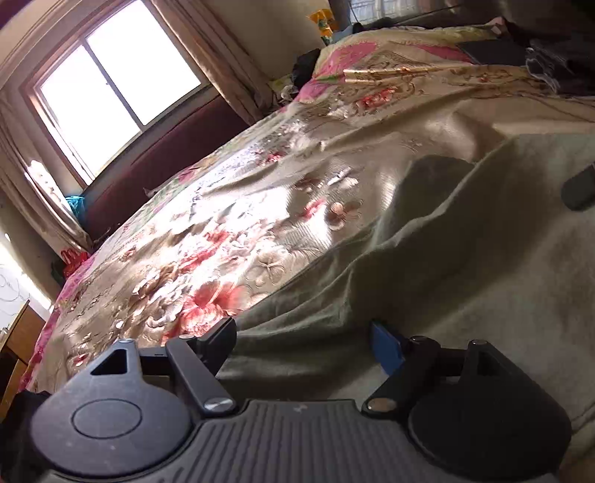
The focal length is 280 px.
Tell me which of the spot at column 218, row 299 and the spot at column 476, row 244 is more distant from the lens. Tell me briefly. Looks like the spot at column 218, row 299.
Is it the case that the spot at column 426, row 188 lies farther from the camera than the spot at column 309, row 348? Yep.
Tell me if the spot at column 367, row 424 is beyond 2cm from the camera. Yep.
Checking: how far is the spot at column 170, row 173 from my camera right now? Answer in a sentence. I'd estimate 190.8cm.
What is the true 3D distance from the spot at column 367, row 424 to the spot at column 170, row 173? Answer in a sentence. It's about 222.7cm.
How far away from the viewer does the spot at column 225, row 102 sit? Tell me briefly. 183.1cm or so.
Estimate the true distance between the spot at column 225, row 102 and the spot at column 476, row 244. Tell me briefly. 217.7cm
